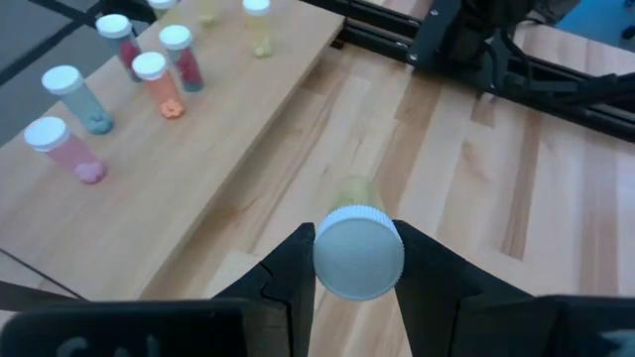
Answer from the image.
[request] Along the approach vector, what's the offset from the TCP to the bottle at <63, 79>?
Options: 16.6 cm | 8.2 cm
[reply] 16.6 cm
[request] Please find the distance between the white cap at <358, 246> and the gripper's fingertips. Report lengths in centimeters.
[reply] 2.1 cm
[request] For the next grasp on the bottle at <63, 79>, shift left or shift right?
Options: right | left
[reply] left
